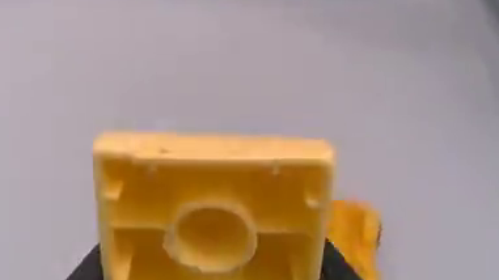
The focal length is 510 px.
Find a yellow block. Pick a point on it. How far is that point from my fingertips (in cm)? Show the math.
Where the fingertips would meet: at (211, 265), depth ≈ 9.5 cm
Yellow block: at (214, 221), depth ≈ 7.3 cm
Ahead = object depth − fingertip depth = 7.3 − 9.5 = -2.2 cm
Right of the fingertips ≈ 0.0 cm
Down from the fingertips ≈ -1.4 cm
Distance = √(ahead² + right² + down²) = √((-2.2)² + 0.0² + (-1.4)²) = 2.6 cm
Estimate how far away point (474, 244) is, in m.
0.41
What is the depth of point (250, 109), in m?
0.49
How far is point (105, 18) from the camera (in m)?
0.56
